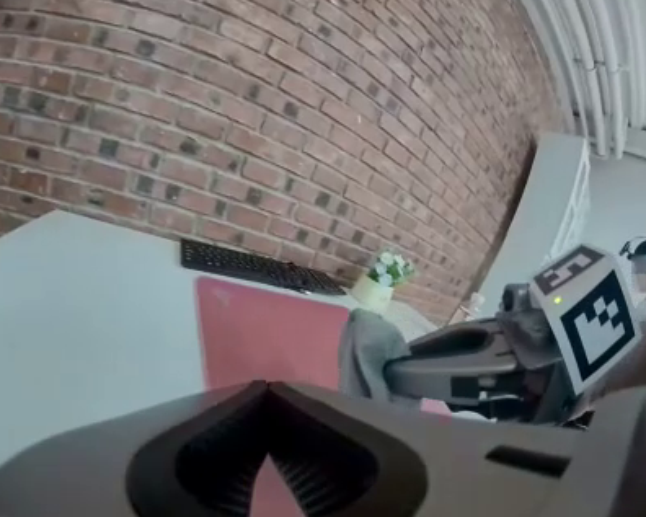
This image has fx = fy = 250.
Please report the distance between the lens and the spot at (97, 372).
about 14.9 cm
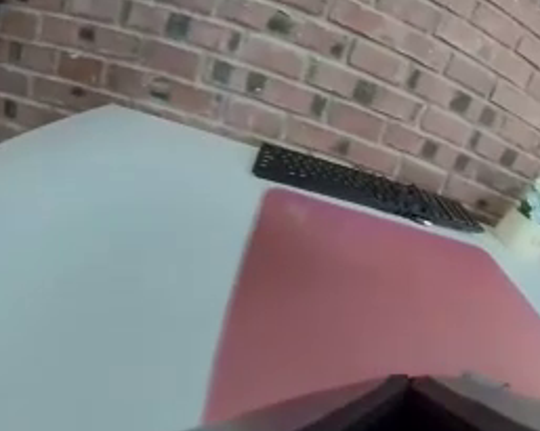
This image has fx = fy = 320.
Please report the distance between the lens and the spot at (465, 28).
about 47.5 cm
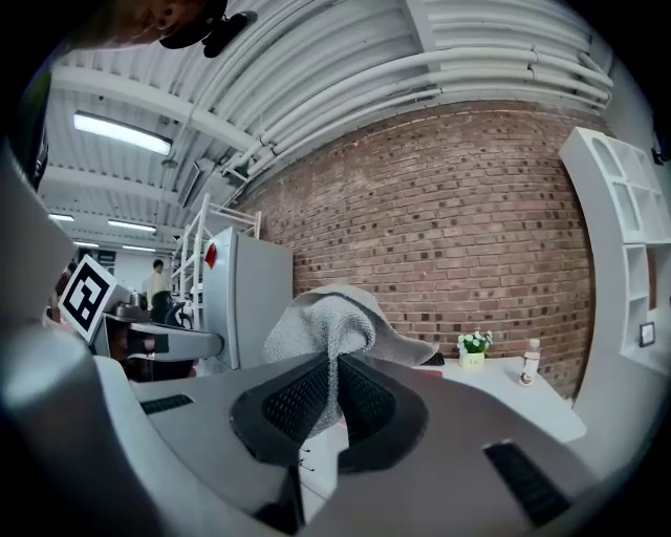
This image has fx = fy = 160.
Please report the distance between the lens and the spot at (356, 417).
about 7.6 cm
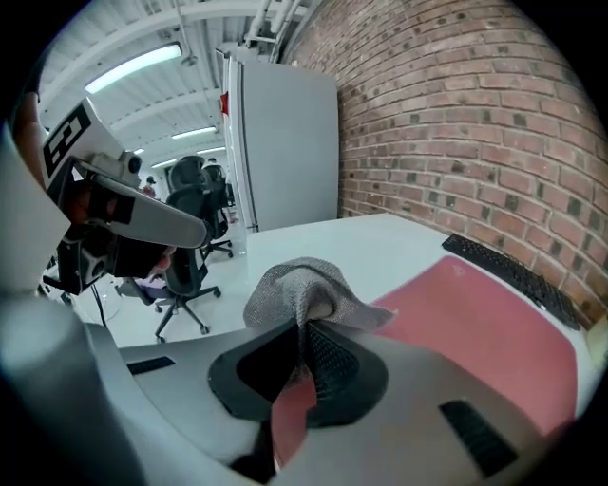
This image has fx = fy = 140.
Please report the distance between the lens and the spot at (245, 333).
about 7.5 cm
